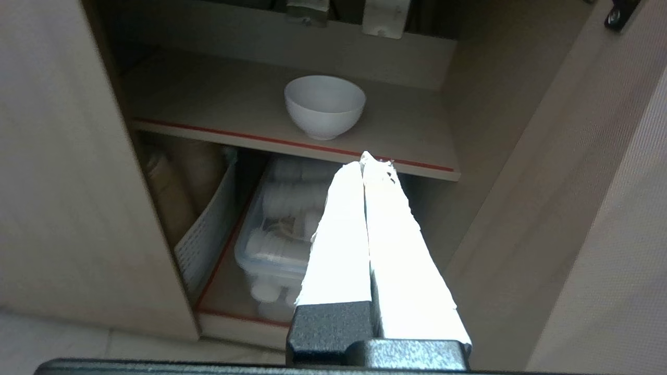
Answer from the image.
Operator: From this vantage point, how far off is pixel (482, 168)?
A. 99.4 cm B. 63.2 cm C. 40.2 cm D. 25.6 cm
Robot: C
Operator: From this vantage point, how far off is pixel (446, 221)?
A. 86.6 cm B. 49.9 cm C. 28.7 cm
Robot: B
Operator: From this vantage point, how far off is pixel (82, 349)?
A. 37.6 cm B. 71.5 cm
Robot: B
